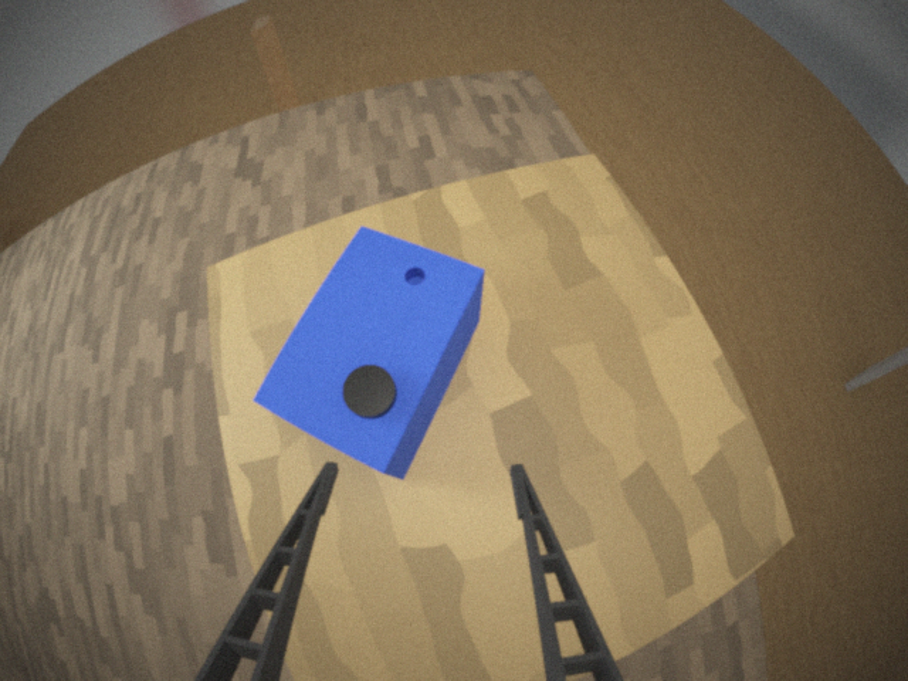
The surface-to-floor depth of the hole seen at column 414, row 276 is 0.010 m.
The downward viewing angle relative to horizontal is 68 deg.
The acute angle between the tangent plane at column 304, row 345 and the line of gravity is 90 deg.
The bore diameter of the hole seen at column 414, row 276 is 0.011 m.
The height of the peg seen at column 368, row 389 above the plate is 0.007 m.
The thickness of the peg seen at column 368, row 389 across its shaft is 0.025 m.
